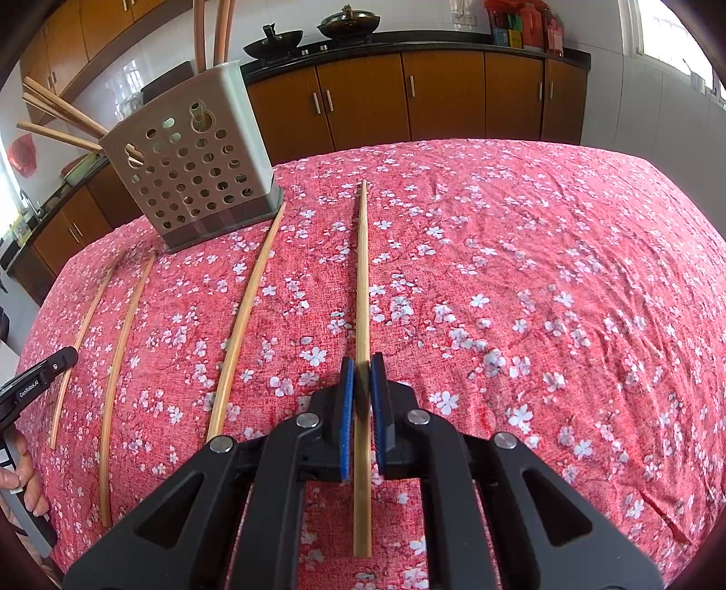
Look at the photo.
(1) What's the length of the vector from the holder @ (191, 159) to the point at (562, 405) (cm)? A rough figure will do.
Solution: That's roughly 29cm.
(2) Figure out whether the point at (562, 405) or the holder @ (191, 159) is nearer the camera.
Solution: Looks like the point at (562, 405).
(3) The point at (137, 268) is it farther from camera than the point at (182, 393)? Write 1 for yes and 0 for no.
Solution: 1
